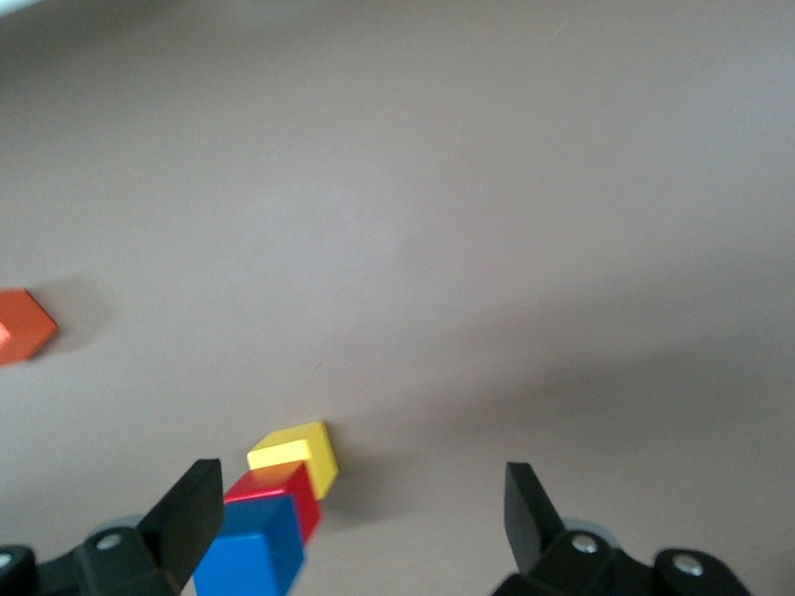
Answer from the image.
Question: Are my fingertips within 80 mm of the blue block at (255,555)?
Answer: No.

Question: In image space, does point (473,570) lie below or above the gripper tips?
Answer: Below.

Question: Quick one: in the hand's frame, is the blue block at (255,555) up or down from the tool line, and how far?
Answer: Down by 98 mm.

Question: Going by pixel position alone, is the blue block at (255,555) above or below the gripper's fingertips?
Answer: Below.

